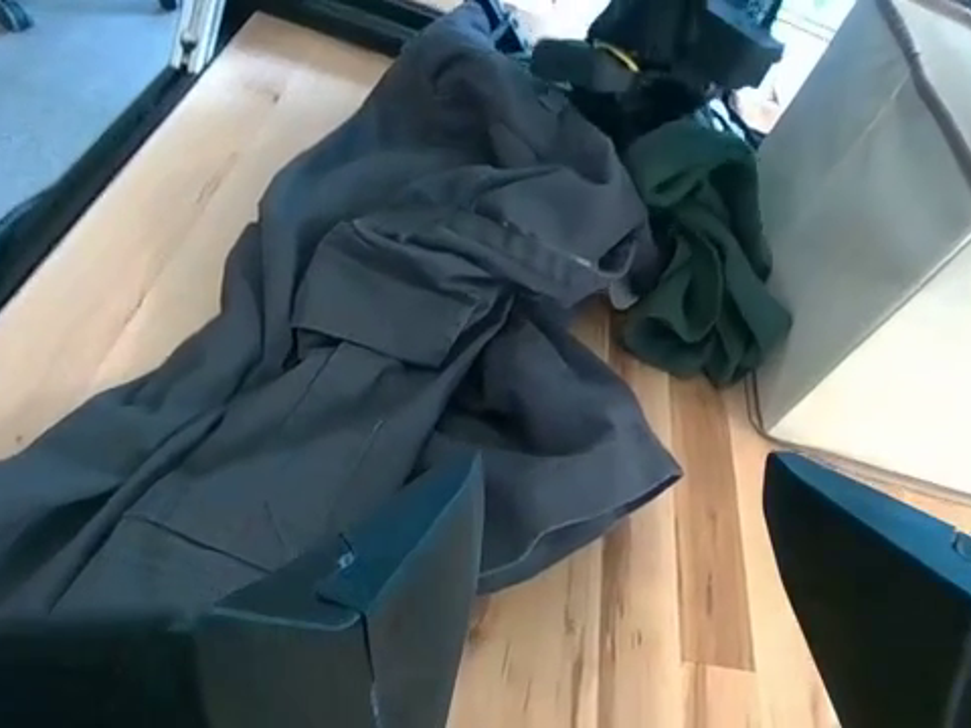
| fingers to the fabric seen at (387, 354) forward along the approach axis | 21.9 centimeters |
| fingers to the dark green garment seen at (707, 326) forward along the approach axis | 32.9 centimeters |
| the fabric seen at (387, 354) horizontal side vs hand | left |
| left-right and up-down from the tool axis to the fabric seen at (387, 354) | left by 10.5 centimeters, then down by 5.6 centimeters |
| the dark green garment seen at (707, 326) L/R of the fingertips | right |
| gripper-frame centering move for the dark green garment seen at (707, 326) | right by 7.9 centimeters, then down by 7.4 centimeters |
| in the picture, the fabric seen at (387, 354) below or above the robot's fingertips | above |
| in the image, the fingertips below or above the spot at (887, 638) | above |
